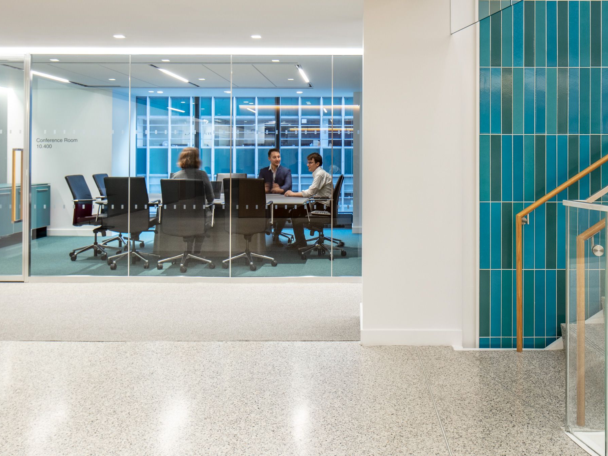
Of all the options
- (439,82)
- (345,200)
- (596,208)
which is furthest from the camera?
(345,200)

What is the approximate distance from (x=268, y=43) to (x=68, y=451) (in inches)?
176

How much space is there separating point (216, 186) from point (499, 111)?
11.3ft

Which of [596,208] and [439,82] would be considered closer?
[596,208]

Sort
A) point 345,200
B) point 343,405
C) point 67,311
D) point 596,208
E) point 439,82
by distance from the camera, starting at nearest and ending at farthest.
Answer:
point 596,208, point 343,405, point 439,82, point 67,311, point 345,200

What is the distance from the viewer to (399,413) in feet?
9.13

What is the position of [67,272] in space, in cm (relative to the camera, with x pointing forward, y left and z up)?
(644, 267, -51)

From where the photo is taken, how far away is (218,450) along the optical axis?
2.43 m

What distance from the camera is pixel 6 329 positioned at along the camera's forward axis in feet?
14.5

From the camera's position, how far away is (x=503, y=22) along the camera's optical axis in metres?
3.71

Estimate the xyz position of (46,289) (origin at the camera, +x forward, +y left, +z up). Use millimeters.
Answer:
(6072, 2729, -653)

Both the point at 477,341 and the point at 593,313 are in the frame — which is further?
the point at 477,341

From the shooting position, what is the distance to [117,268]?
6434 millimetres

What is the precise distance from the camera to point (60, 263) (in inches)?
254

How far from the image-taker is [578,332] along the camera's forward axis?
8.27 ft

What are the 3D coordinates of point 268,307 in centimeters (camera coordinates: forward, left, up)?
(513, 32, -73)

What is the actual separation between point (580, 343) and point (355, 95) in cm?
425

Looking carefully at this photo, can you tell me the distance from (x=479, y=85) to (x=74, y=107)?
4537 mm

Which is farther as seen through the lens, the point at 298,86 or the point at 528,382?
the point at 298,86

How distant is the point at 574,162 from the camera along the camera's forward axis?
12.2 feet

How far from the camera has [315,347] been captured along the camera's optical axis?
12.8 feet

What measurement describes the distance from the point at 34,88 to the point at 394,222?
4594 millimetres

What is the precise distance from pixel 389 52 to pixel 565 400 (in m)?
2.42
